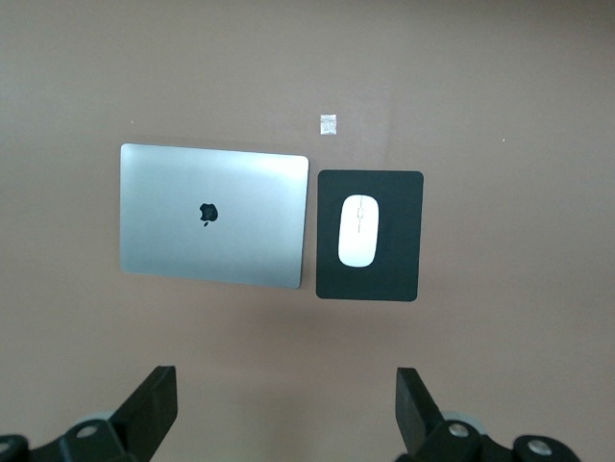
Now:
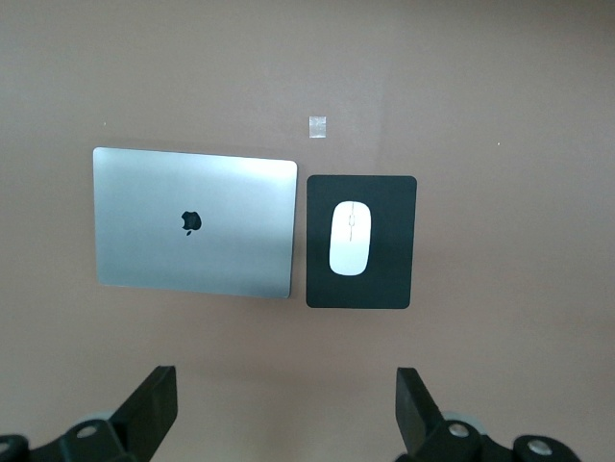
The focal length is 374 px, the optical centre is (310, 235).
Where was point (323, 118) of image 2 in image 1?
[333, 116]
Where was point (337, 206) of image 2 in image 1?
[346, 199]
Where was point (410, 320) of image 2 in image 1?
[417, 314]
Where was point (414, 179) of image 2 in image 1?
[421, 174]
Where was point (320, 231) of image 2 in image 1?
[330, 224]
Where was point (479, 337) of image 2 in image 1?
[486, 331]
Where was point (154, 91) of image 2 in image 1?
[177, 92]
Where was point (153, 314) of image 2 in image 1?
[170, 301]
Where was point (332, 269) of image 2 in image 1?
[341, 260]
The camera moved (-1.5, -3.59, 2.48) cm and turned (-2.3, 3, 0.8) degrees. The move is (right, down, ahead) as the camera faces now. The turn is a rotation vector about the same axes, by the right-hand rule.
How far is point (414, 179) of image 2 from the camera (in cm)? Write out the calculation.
In image 1: (421, 174)
Lens distortion: small
Without the rotation = (421, 174) rotated by (2.3, -3, -0.8) degrees = (400, 158)
Parallax in y = 158 − 179 = -21 px
Pixels from centre = 158 − 235 = -77 px
Depth = (focal length × move down − pixels from centre × move ahead) / parallax = (374 × (-3.59) − (-77) × 2.48) / (-21) = (-1342.66 − (-190.96)) / (-21) = -1151.7 / (-21) = 54.8 cm
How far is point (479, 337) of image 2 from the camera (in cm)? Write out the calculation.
In image 1: (486, 331)
Lens distortion: small
Without the rotation = (486, 331) rotated by (2.3, -3, -0.8) degrees = (462, 311)
Parallax in y = 311 − 337 = -26 px
Pixels from centre = 311 − 235 = 76 px
Depth = (focal length × move down − pixels from centre × move ahead) / parallax = (374 × (-3.59) − 76 × 2.48) / (-26) = (-1342.66 − 188.48) / (-26) = -1531.14 / (-26) = 58.9 cm
